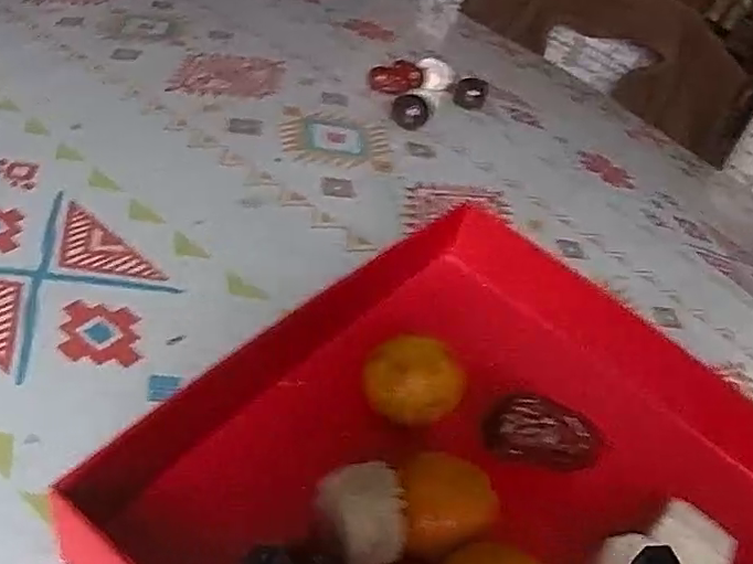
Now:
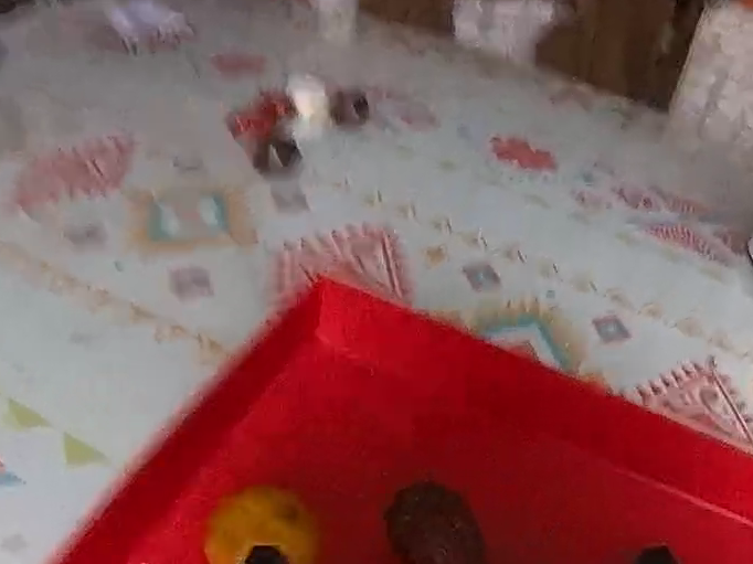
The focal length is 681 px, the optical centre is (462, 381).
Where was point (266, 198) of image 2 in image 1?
[400, 142]
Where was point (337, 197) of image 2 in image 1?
[458, 158]
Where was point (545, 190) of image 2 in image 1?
[623, 202]
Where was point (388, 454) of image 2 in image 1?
[499, 353]
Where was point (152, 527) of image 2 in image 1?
[310, 353]
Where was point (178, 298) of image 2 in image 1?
[327, 196]
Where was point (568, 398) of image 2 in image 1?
[645, 345]
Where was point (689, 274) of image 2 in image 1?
[730, 298]
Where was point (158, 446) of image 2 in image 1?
[346, 281]
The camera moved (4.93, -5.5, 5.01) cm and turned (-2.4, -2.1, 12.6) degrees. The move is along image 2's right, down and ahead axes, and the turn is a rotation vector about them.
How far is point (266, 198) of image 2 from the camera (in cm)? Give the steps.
Same point in image 1: (400, 142)
Lens distortion: too large to triangulate
Depth ~ 35.4 cm
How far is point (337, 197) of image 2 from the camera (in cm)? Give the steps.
Same point in image 1: (458, 158)
Lens distortion: too large to triangulate
Depth ~ 36.9 cm
